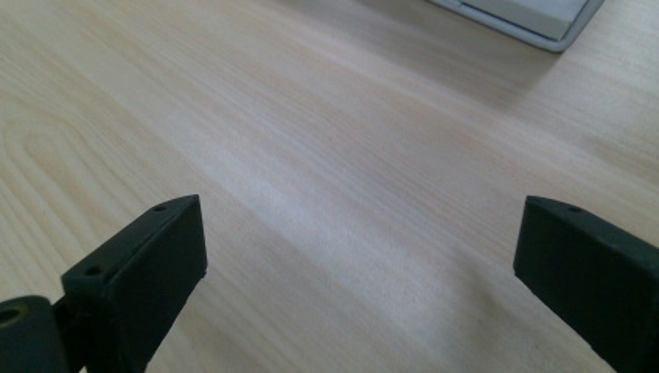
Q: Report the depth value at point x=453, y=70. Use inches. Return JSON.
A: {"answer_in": 6.3}
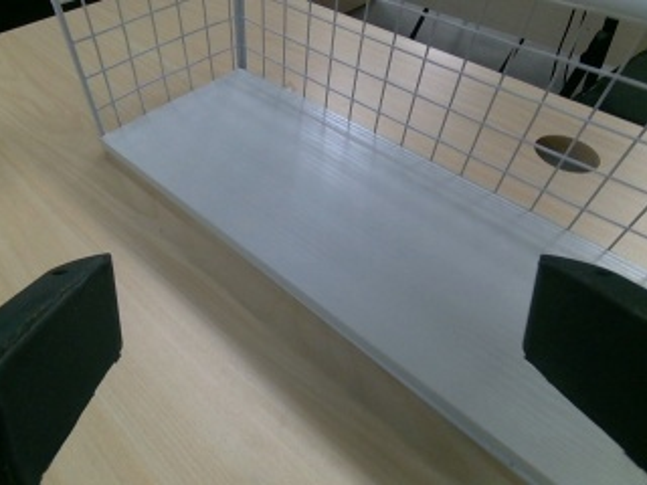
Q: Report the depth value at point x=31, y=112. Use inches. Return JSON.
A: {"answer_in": 14.7}
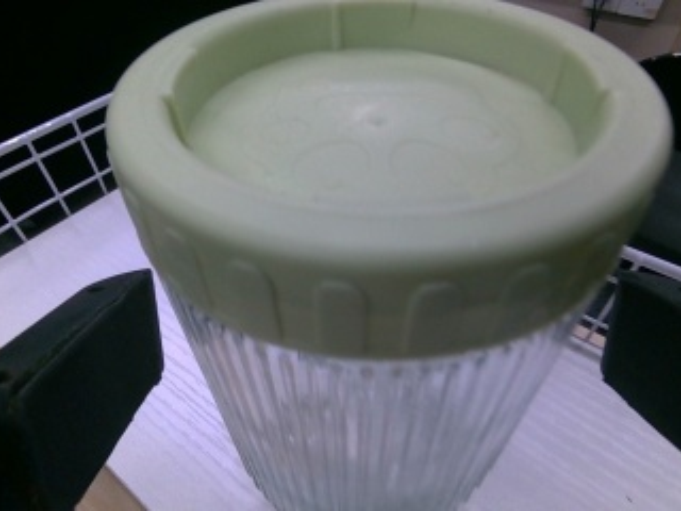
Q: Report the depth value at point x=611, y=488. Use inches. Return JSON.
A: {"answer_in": 6.1}
